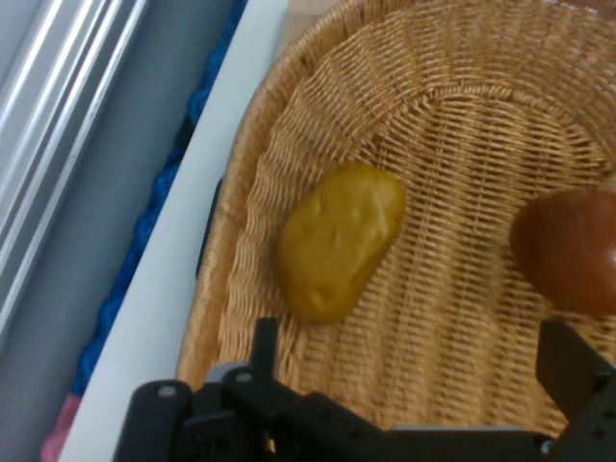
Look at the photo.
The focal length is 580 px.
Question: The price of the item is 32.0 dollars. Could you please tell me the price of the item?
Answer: 32.0 dollars.

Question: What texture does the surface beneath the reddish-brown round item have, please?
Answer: A woven, wicker-like texture.

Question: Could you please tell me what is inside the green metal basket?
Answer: The basket is actually tan and woven.

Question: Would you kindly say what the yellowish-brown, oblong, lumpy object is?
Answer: It looks like a potato, possibly a toy one.

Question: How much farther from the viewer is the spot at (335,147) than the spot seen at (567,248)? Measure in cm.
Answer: 7.6 centimetres

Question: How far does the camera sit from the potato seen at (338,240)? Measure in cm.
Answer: 30.5 centimetres

